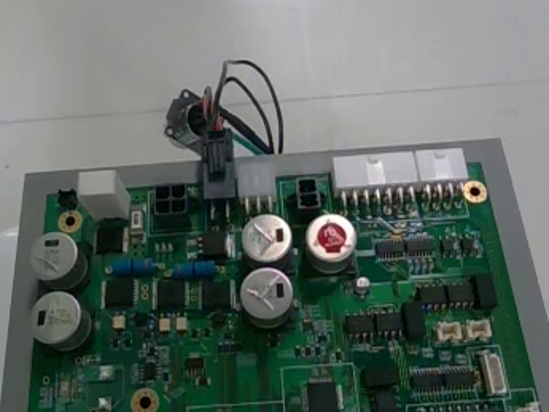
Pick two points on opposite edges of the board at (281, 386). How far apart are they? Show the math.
Physical size ≈ 17.3 cm
Edge pixels: (28, 403), (530, 371)
Size in the image = √((530 − 28)² + (403 − 371)²) = 503 px
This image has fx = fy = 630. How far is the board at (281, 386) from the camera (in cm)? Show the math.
Distance from the camera = focal length × physical size ÷ size in the image = 630 × 17.3 ÷ 503 = 21.7 cm
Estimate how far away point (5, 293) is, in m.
0.267
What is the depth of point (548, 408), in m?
0.207
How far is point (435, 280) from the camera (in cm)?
22.7
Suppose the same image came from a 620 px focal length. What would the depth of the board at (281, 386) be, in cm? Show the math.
Distance from the camera = focal length × physical size ÷ size in the image = 620 × 17.3 ÷ 503 = 21.3 cm
